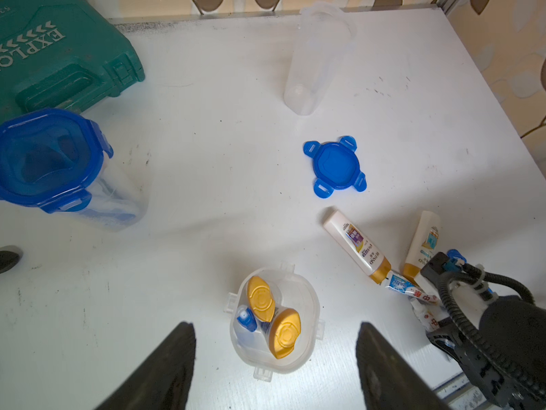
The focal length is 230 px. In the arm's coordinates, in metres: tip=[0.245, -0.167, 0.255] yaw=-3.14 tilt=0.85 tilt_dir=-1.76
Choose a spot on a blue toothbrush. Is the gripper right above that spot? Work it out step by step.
Blue toothbrush: pixel (246, 317)
Going straight down, the gripper lands at: (246, 313)
Gap right in the picture ≈ 0.000 m
Gap up in the picture ≈ -0.003 m
Picture right, in the arm's axes = (cos(yaw), sin(yaw)) = (cos(-3.14), sin(-3.14)) = (-1.000, -0.002)
Picture up, in the arm's axes = (-sin(yaw), cos(yaw)) = (0.002, -1.000)
Move = gap right × picture right + gap up × picture up = 0.000 × (-1.000, -0.002) + (-0.003) × (0.002, -1.000) = (0.000, 0.003) m
New position = tip + move = (0.245, -0.167) + (0.000, 0.003) = (0.245, -0.164) m
Length of the move = √(0.000² + 0.003²) = 0.003 m
Lined up (within 0.02 m)? 0.003 < 0.02, so yes
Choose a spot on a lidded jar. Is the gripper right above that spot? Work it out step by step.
Lidded jar: pixel (45, 156)
Going straight down, the gripper lands at: (246, 313)
Gap right in the picture ≈ -0.199 m
Gap up in the picture ≈ 0.131 m
Picture right, in the arm's axes = (cos(yaw), sin(yaw)) = (cos(-3.14), sin(-3.14)) = (-1.000, -0.002)
Picture up, in the arm's axes = (-sin(yaw), cos(yaw)) = (0.002, -1.000)
Move = gap right × picture right + gap up × picture up = -0.199 × (-1.000, -0.002) + 0.131 × (0.002, -1.000) = (0.199, -0.131) m
New position = tip + move = (0.245, -0.167) + (0.199, -0.131) = (0.444, -0.298) m
Length of the move = √(0.199² + (-0.131)²) = 0.238 m
Lined up (within 0.02 m)? 0.238 ≥ 0.02, so no
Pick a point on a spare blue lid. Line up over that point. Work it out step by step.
Spare blue lid: pixel (335, 165)
Going straight down, the gripper lands at: (246, 313)
Gap right in the picture ≈ 0.155 m
Gap up in the picture ≈ 0.216 m
Picture right, in the arm's axes = (cos(yaw), sin(yaw)) = (cos(-3.14), sin(-3.14)) = (-1.000, -0.002)
Picture up, in the arm's axes = (-sin(yaw), cos(yaw)) = (0.002, -1.000)
Move = gap right × picture right + gap up × picture up = 0.155 × (-1.000, -0.002) + 0.216 × (0.002, -1.000) = (-0.155, -0.216) m
New position = tip + move = (0.245, -0.167) + (-0.155, -0.216) = (0.090, -0.383) m
Length of the move = √((-0.155)² + (-0.216)²) = 0.266 m
Already lined up (within 0.02 m)? 0.266 ≥ 0.02, so no
